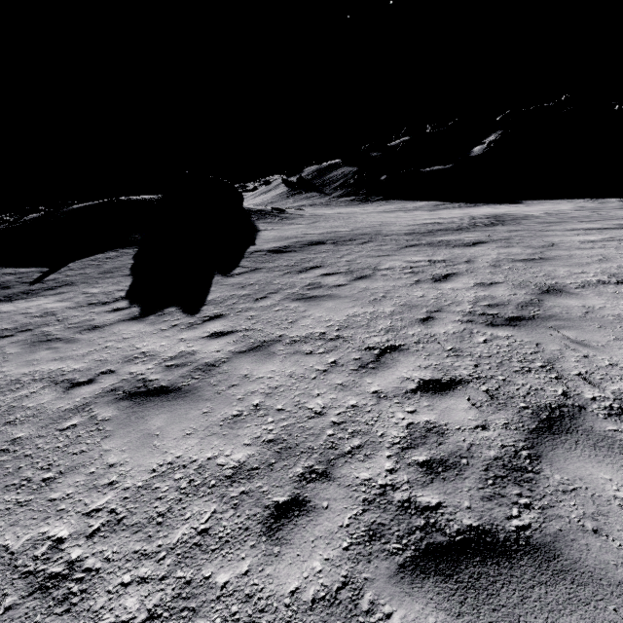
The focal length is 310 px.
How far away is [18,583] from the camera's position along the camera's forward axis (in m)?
2.33

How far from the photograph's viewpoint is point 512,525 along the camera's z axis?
7.51 feet

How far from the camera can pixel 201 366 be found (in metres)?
5.00

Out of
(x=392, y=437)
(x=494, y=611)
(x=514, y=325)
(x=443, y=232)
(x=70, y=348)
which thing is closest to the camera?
(x=494, y=611)

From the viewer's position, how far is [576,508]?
2.34m

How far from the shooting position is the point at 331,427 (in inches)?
135

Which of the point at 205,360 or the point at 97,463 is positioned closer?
the point at 97,463

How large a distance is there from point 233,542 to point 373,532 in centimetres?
108

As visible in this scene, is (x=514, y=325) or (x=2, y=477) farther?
(x=514, y=325)

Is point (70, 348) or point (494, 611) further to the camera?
point (70, 348)

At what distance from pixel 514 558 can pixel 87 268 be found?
53.1 feet

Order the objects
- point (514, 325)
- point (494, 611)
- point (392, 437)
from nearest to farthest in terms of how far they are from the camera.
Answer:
point (494, 611), point (392, 437), point (514, 325)

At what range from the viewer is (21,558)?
250cm

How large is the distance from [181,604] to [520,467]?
2.82 metres

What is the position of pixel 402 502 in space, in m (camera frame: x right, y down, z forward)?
(0.74, 1.56, 2.54)

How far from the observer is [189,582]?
2.20m

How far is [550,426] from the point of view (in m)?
3.08

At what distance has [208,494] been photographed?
283 centimetres

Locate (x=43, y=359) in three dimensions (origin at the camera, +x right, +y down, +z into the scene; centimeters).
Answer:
(-508, 91, 591)

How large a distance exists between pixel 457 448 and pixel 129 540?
295cm

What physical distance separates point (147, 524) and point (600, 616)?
3163mm

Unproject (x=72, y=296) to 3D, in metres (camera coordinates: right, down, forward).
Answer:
(-7.80, -0.49, 10.17)

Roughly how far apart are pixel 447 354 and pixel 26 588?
4.83 metres
